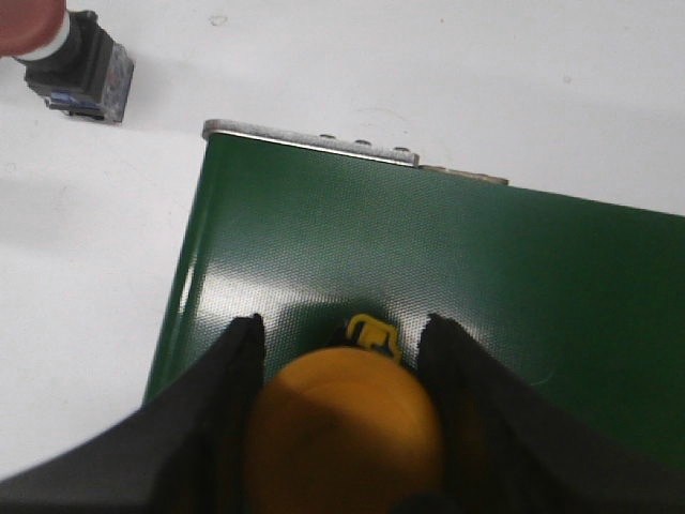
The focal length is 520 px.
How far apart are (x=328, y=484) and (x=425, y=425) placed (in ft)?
0.071

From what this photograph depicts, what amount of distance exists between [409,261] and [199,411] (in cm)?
11.5

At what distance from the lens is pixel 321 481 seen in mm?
100

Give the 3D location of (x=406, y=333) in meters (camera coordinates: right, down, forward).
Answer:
(0.022, 0.034, 0.180)

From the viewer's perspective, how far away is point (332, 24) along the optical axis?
27.5 centimetres

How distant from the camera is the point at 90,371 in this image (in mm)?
245

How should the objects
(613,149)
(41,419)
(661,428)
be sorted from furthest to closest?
(613,149) > (41,419) > (661,428)

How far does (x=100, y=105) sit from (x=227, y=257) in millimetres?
115

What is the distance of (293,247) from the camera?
0.185 meters

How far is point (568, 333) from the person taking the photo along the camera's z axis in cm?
18.0

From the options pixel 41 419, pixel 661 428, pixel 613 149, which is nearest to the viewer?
pixel 661 428

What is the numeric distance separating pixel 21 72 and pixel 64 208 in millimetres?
77

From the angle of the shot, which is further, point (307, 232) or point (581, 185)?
point (581, 185)

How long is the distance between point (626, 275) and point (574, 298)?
2.0cm

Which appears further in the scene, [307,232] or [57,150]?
[57,150]

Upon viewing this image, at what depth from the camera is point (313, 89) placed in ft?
0.882

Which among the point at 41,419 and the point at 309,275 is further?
the point at 41,419

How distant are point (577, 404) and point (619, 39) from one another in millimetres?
196

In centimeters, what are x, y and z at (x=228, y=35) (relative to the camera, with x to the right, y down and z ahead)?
(-6.0, -10.2, 27.4)

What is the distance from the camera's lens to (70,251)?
10.01 inches

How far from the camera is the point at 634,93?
26.7cm

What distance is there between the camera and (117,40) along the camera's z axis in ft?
0.898

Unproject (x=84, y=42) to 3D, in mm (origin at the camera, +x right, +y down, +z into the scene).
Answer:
(-111, -82, 226)
